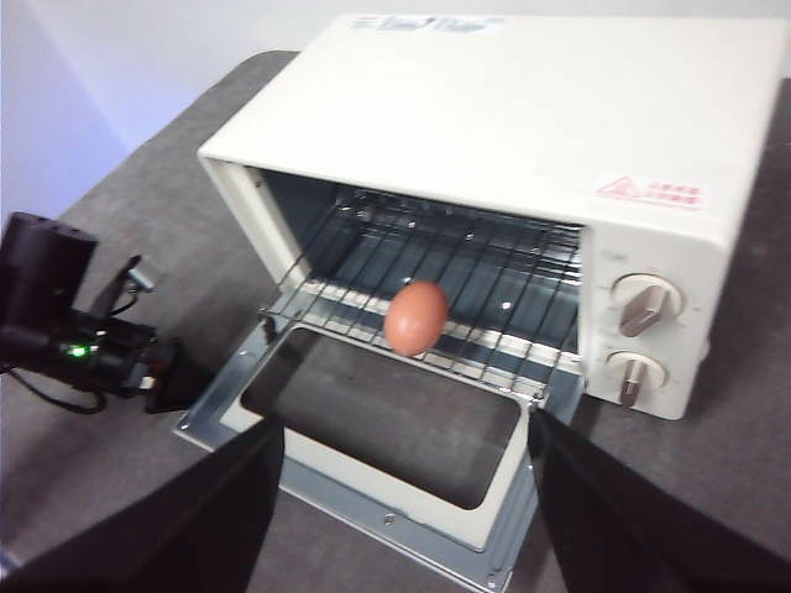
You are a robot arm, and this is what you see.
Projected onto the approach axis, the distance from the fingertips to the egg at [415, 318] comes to 0.27 meters.
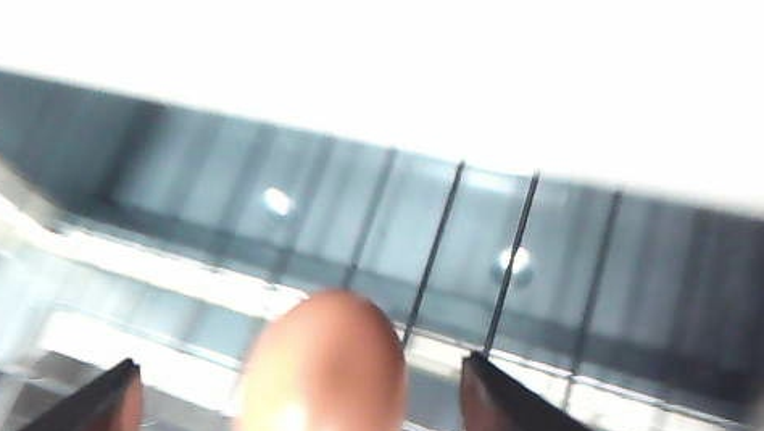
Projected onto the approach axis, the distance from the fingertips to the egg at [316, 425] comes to 0.04 meters.
